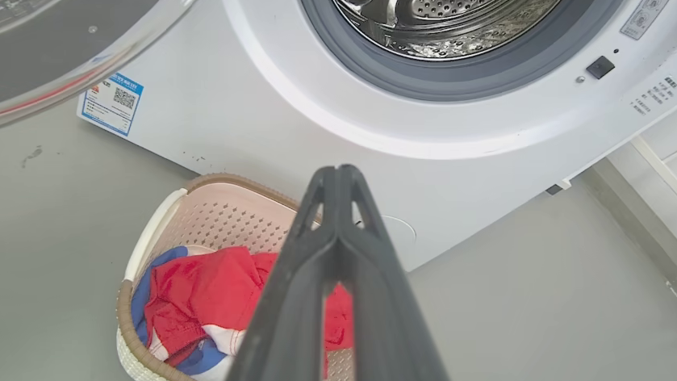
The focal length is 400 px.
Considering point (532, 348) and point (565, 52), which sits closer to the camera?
point (565, 52)

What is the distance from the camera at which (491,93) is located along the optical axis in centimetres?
47.4

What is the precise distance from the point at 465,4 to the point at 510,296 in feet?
2.165

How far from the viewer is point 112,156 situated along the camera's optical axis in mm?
588

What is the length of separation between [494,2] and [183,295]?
0.758 metres

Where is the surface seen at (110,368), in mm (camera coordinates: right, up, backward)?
(-255, -198, -458)

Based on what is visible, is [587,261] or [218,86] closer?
[218,86]

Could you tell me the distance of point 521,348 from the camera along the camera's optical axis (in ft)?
2.806

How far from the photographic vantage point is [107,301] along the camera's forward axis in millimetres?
484

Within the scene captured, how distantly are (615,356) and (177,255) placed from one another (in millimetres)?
1105

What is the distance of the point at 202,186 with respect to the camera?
47.3 centimetres

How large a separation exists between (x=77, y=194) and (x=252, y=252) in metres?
0.247

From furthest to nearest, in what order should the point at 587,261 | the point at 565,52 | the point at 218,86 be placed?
the point at 587,261, the point at 218,86, the point at 565,52

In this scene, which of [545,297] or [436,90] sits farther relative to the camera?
[545,297]

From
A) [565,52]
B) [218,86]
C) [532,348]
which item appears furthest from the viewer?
[532,348]

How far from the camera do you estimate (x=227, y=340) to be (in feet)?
1.298

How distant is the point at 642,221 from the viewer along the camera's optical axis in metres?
1.563

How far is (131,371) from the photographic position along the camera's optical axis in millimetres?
398

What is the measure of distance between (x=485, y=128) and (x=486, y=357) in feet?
1.624

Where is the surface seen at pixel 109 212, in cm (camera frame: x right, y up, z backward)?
(-31.1, -3.0, -54.2)

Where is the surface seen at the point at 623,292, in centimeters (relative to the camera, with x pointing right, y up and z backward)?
(90.0, -32.4, -125.4)

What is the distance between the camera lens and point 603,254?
132.6 centimetres

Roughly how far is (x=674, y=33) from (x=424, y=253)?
464mm
